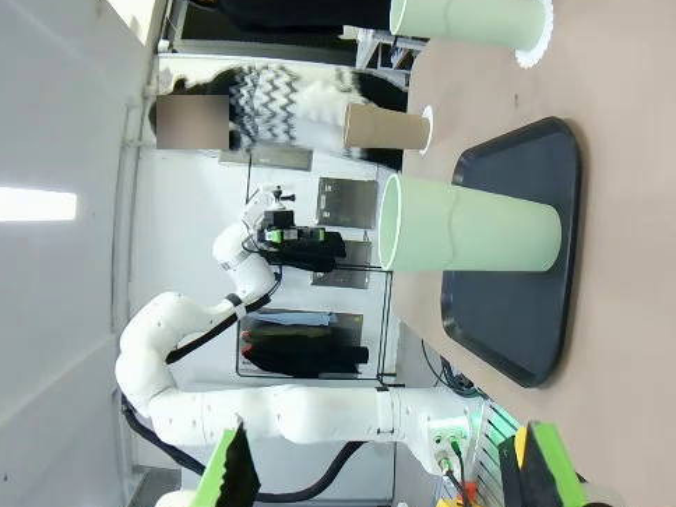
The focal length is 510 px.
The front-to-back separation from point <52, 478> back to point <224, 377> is 1.56 metres.
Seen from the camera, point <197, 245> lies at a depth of 4.29 metres.
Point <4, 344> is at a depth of 2.30 metres.
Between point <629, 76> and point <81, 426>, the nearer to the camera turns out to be point <629, 76>.
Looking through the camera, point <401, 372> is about 4.06 metres away.
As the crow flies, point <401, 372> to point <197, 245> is 2.04 metres.
